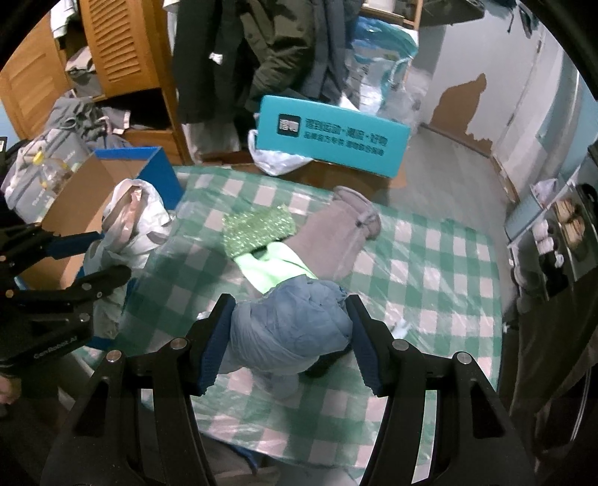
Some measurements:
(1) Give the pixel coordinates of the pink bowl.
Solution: I don't see any pink bowl in this image.
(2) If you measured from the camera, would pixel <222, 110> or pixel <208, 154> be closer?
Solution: pixel <222, 110>
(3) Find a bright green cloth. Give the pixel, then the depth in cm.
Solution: <277, 269>, 27.9 centimeters
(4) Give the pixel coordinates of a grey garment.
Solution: <336, 239>
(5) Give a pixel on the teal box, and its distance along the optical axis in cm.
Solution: <329, 138>, 47.4 centimeters
